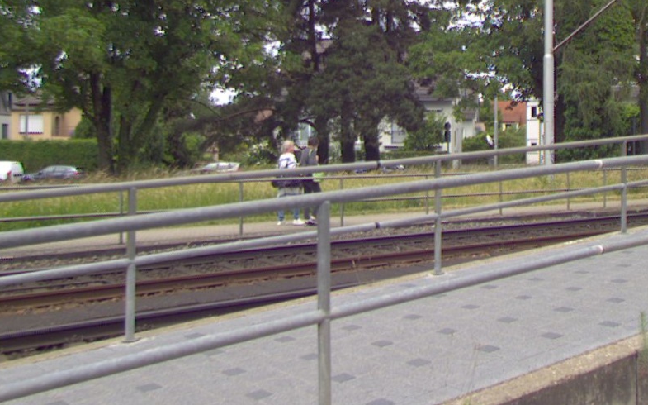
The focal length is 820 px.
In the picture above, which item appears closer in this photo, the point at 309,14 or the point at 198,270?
the point at 198,270

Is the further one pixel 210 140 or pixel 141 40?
pixel 210 140

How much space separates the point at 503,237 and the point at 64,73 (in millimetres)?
19890

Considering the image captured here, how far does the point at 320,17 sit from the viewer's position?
34.1 metres

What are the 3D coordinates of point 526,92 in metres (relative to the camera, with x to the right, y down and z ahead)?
(9.23, -4.78, 36.37)

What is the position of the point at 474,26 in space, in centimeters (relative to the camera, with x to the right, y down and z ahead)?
(610, -680, 3233)

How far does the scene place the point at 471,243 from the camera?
12.7m

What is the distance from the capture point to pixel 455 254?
12.2 meters

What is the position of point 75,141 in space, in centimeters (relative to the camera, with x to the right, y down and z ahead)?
(-1696, -408, 5800)

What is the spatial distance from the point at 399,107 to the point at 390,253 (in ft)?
67.4

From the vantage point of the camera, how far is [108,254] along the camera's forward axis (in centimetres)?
1233

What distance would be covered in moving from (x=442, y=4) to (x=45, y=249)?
3031cm

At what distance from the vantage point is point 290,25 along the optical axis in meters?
28.5

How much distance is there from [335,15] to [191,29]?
7.06 metres

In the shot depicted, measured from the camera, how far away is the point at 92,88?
29.0 m

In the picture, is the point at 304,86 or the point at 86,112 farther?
the point at 304,86

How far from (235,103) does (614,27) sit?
18.5 metres

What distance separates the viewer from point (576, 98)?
28.1m

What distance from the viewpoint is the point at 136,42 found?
25.6 metres

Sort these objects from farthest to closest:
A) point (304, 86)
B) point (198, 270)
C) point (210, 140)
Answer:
point (210, 140), point (304, 86), point (198, 270)

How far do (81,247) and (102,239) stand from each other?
3.62 feet

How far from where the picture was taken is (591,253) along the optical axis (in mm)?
6560

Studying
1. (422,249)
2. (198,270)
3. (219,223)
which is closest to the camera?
(198,270)
